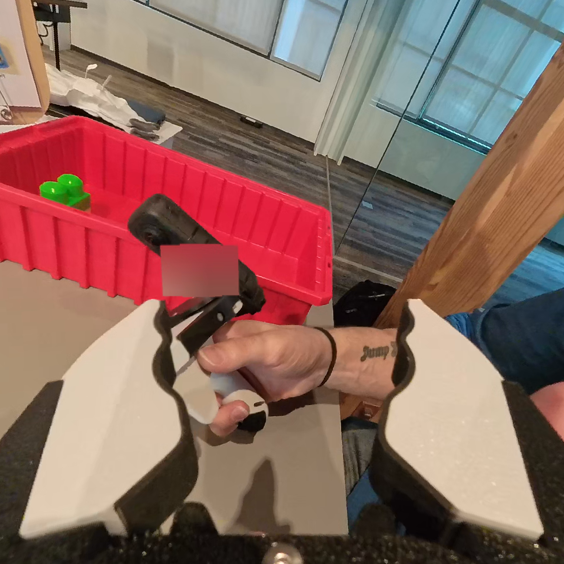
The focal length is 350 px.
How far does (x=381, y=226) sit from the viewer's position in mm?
3550

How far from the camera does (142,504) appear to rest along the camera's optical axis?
0.060m

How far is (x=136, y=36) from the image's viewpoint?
472.3cm

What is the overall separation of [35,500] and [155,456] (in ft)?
0.066

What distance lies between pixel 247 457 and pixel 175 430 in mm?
273

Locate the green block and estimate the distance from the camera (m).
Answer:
[65,191], 0.433 m

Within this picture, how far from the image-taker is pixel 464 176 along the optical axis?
506.0 centimetres

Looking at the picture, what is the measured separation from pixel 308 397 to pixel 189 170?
1.355 ft

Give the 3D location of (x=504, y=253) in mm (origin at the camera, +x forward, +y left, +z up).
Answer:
(896, -568, 65)

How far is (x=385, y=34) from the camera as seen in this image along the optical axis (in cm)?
438.9

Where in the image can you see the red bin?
[141, 253]

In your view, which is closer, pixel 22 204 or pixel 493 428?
pixel 493 428

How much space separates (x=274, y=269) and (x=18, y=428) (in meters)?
0.533

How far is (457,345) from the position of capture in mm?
97

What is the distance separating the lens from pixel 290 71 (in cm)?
479.1

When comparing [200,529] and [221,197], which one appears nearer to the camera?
[200,529]

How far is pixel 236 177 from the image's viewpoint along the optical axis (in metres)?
0.600

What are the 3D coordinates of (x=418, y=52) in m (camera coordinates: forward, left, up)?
(4.504, -1.633, 2.672)

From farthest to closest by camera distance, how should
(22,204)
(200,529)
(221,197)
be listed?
1. (221,197)
2. (22,204)
3. (200,529)
